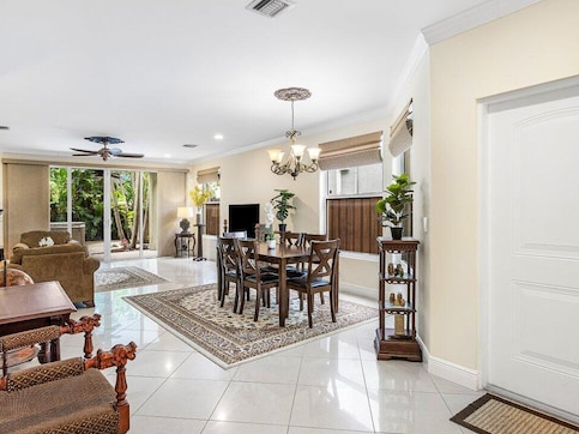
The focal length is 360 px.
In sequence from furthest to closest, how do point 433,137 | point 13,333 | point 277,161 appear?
1. point 277,161
2. point 433,137
3. point 13,333

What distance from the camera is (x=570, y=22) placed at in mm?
2027

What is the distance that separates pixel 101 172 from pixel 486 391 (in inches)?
350

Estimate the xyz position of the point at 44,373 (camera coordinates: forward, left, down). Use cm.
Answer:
(131, 90, 58)

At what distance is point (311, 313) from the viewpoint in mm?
3767

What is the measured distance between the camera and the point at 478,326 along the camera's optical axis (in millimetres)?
2488

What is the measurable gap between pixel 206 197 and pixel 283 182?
10.8ft

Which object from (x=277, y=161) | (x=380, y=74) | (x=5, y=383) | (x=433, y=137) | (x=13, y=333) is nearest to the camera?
(x=5, y=383)

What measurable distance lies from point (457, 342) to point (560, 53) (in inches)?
76.8

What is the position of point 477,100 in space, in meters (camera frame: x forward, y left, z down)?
(2.43, -1.28, -0.80)

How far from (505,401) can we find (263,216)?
5.03 metres

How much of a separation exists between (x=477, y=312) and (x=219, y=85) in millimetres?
3087

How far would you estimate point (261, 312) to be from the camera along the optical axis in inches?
168

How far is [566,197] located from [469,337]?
1.10 m

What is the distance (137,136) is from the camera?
6.14 meters

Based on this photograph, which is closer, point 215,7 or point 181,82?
point 215,7

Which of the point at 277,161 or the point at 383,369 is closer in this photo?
the point at 383,369

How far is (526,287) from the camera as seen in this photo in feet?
7.68

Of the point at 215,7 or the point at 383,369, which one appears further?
the point at 383,369

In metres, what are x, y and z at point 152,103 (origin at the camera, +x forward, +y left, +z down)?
(4.28, 1.68, -1.39)

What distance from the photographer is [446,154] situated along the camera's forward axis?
2.61 metres

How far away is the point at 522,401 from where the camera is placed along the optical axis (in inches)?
93.1

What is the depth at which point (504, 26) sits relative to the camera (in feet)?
7.51
